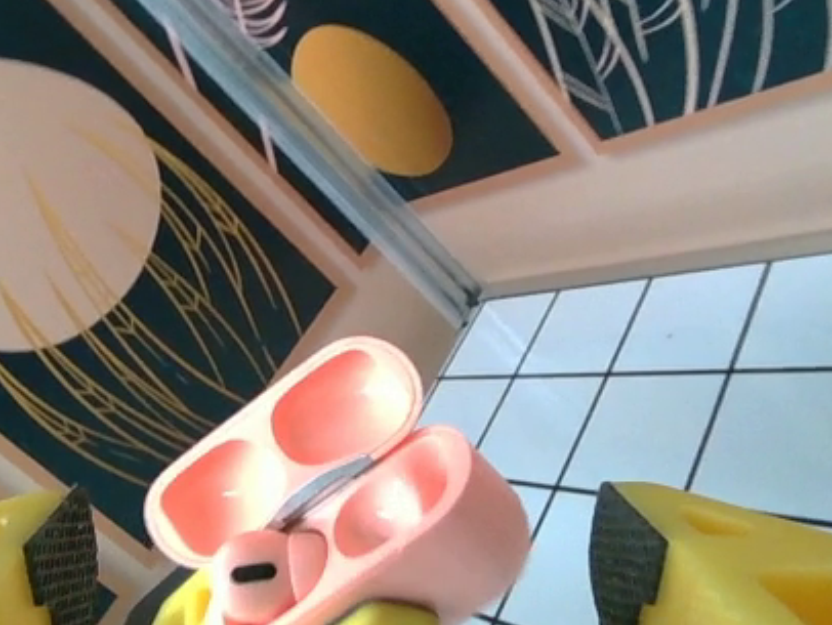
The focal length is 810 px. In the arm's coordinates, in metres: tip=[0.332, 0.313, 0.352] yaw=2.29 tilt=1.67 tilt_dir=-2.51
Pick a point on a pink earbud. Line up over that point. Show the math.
Pink earbud: pixel (257, 570)
Going straight down, the gripper lands: below the picture
Gap right in the picture: about -0.035 m
Gap up in the picture: about 0.035 m
Picture right, in the arm's axes = (cos(yaw), sin(yaw)) = (cos(2.29), sin(2.29)) = (-0.659, 0.752)
Picture up, in the arm's axes = (-sin(yaw), cos(yaw)) = (-0.752, -0.659)
Move = gap right * picture right + gap up * picture up = -0.035 * (-0.659, 0.752) + 0.035 * (-0.752, -0.659) = (-0.003, -0.049) m
Target = tip + move = (0.332, 0.313) + (-0.003, -0.049) = (0.329, 0.264) m
Distance to move = sqrt((-0.003)^2 + (-0.049)^2) = 0.049 m
Already lined up (within 0.02 m)? 0.049 >= 0.02, so no
